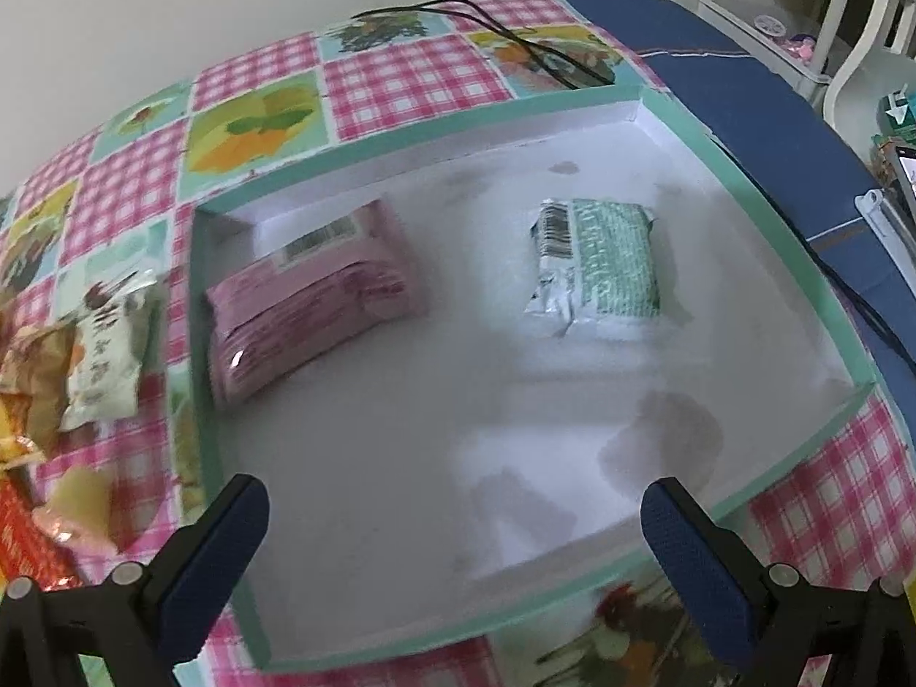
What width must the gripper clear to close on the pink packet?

My estimate is 4.7cm.

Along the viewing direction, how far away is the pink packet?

The pink packet sits about 17.4cm away.

